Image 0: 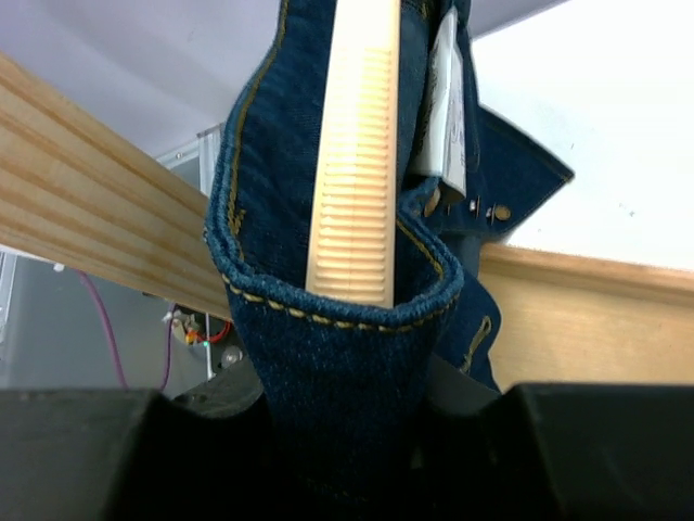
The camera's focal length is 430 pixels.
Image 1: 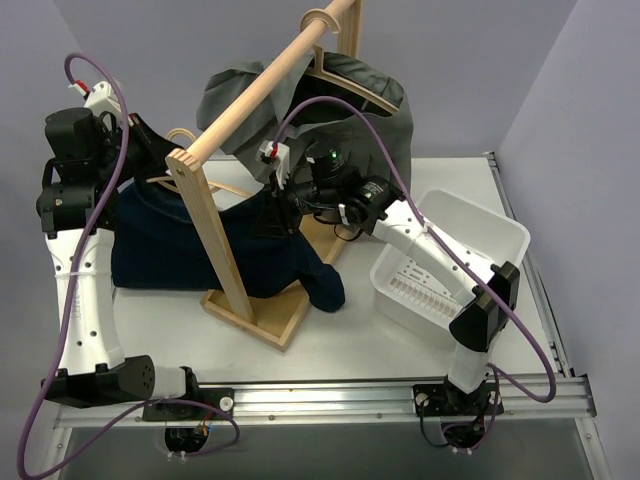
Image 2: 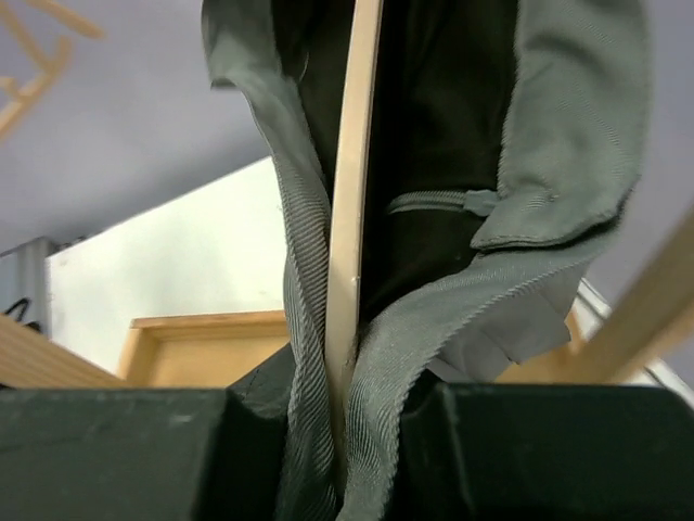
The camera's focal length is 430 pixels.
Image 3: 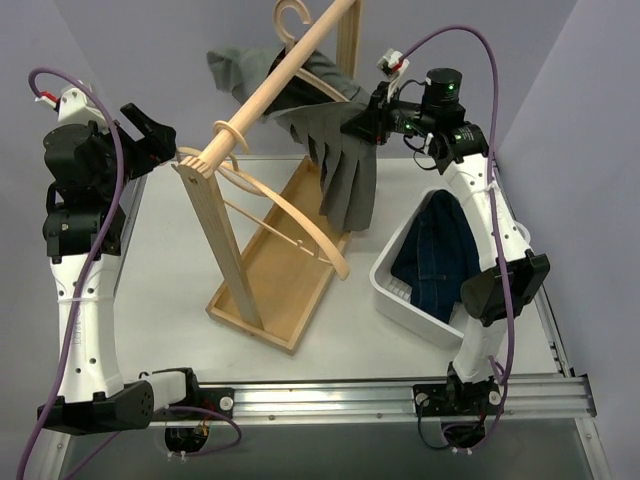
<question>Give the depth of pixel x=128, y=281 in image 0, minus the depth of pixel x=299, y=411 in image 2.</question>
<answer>9.4 cm.</answer>
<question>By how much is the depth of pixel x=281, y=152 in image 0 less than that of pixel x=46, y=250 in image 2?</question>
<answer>68.1 cm.</answer>
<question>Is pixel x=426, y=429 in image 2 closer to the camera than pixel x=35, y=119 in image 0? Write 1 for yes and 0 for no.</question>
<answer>1</answer>
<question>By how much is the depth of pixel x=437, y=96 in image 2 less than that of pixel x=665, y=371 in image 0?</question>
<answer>17.4 cm.</answer>
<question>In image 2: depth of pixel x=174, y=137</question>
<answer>75.0 cm.</answer>
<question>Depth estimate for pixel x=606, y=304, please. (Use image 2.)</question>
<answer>53.7 cm.</answer>
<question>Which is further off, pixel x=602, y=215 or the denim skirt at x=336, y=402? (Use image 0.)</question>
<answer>Pixel x=602, y=215.</answer>
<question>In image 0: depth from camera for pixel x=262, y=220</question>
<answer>8.3 cm.</answer>
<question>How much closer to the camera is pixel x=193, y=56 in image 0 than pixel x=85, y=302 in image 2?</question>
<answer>12.8 cm.</answer>
